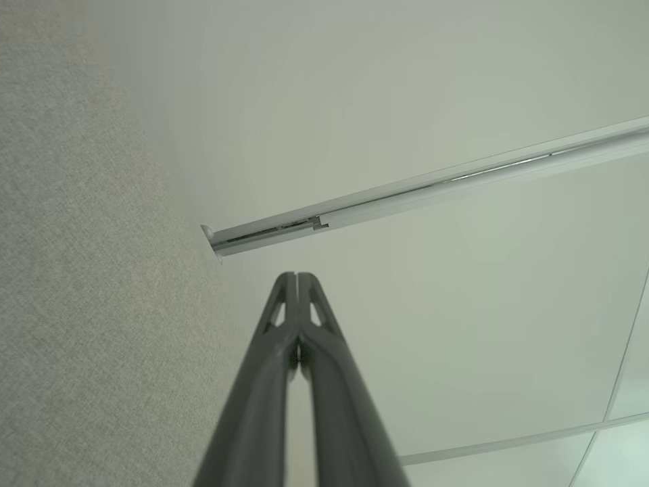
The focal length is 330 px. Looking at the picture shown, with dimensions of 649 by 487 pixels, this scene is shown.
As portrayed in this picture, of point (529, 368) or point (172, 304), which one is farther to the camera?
point (529, 368)

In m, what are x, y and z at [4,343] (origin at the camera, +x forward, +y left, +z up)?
(0.139, 0.150, -0.047)

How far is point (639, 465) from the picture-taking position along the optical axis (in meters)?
1.32

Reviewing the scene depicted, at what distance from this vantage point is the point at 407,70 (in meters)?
0.63

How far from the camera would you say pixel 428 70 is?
2.092 ft

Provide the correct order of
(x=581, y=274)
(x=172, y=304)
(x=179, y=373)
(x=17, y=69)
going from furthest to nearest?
(x=581, y=274), (x=172, y=304), (x=179, y=373), (x=17, y=69)

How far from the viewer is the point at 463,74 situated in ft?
2.12

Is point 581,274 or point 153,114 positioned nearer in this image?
point 153,114

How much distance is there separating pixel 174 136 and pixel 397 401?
1.00m

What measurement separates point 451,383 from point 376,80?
0.91 metres

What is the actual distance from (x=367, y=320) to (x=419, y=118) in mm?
515

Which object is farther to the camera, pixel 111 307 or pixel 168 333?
pixel 168 333

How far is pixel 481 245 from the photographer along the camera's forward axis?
81.0cm

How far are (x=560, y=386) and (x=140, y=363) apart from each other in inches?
51.26

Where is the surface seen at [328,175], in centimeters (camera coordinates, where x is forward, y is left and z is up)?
(72.1, -1.0, 14.7)

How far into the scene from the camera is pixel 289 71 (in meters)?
0.62

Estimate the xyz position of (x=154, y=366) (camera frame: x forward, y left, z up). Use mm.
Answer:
(236, 127, -93)

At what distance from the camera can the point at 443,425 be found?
3.764ft

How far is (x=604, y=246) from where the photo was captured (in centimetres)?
83.1

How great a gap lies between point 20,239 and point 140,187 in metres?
0.14

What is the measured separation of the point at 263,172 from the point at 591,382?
1234mm

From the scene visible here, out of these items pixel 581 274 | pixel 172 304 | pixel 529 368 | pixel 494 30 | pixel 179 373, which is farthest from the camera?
pixel 529 368

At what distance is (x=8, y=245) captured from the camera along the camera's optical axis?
0.15 metres
